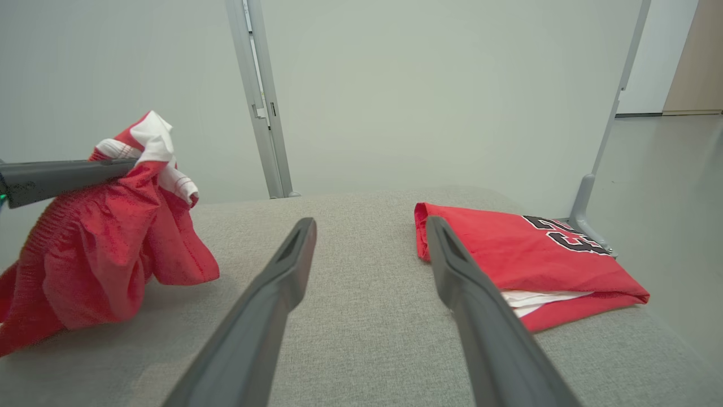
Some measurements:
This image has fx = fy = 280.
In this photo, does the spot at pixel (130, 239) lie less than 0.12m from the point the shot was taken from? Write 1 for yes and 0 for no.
0
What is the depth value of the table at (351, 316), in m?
About 0.268m.
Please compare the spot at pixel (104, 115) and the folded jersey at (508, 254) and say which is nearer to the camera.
The folded jersey at (508, 254).
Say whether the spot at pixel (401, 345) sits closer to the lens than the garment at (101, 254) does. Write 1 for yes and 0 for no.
0
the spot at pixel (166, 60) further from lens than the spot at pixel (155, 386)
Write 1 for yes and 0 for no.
1
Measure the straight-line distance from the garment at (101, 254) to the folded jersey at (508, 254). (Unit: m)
About 0.355m.
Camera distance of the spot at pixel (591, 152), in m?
About 0.857m.
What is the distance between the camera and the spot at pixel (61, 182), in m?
About 0.164m.
